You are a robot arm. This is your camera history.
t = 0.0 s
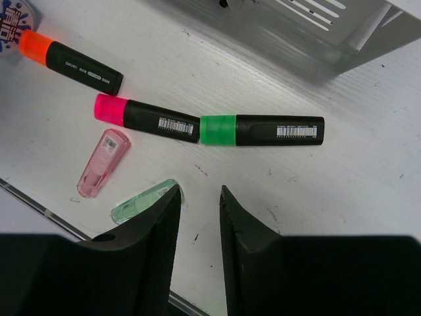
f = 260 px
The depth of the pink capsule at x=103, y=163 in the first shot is 0.26 metres.
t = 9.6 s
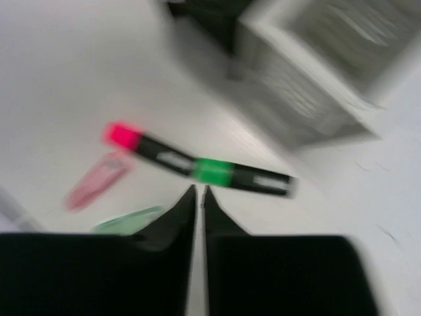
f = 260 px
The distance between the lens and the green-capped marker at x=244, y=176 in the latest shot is 0.27 metres.
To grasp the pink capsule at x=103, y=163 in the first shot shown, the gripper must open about 0.03 metres.
